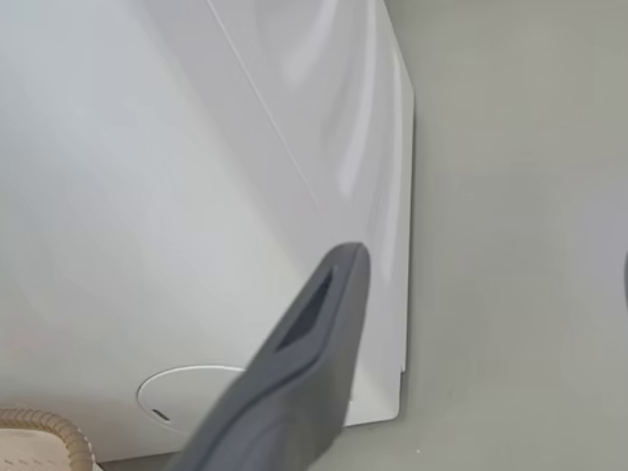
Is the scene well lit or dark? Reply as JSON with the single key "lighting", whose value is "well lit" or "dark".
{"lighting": "well lit"}

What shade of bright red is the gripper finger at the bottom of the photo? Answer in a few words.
It's grey, not red.

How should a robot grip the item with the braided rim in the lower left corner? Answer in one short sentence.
Grip it gently by its rim so that the braiding isn't crushed or pulled loose.

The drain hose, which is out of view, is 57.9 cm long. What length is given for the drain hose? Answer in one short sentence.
The drain hose is 57.9 cm long.

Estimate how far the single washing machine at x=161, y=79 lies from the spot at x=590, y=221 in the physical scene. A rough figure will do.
38cm.

